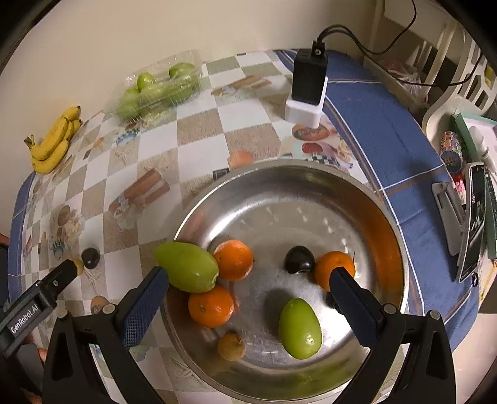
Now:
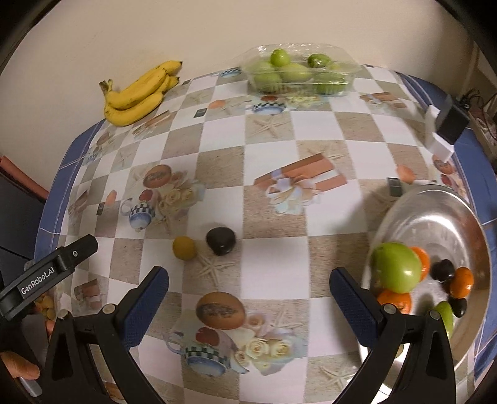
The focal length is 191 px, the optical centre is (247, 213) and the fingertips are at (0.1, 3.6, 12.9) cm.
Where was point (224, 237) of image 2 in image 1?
[90, 255]
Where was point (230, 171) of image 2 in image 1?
[97, 202]
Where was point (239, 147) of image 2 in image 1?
[104, 180]
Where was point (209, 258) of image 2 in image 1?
[90, 271]
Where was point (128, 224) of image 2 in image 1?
[53, 256]
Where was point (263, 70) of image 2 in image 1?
[124, 101]
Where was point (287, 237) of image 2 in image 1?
[126, 248]
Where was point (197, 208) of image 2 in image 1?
[82, 236]
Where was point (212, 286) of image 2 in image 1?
[94, 292]
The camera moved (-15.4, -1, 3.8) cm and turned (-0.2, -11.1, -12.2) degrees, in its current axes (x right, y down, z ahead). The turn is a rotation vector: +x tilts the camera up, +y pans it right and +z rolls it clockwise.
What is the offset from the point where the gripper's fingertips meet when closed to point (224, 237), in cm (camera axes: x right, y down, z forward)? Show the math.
Same point in image 1: (90, 255)
Lens distortion: too large to triangulate
Depth by eye ≈ 17.9 cm
Right of the camera = (x − centre x) × depth / focal length = (224 − 247) × 17.9 / 191 = -2.2 cm
Down from the camera = (y − centre y) × depth / focal length = (237 − 213) × 17.9 / 191 = 2.2 cm
Offset = (right, down, depth) − fingertips = (-2.2, 2.2, 17.9) − (0.1, 3.6, 12.9) = (-2.3, -1.4, 5.0) cm
Between the fingers? no
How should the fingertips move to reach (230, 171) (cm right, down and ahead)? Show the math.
Same point in image 1: (97, 202)
Lens distortion: too large to triangulate
Depth by eye ≈ 22.8 cm
Right of the camera ≈ -2.0 cm
Down from the camera ≈ -5.2 cm
Offset = (right, down, depth) − fingertips = (-2.0, -5.2, 22.8) − (0.1, 3.6, 12.9) = (-2.1, -8.8, 9.9) cm
Between the fingers? no
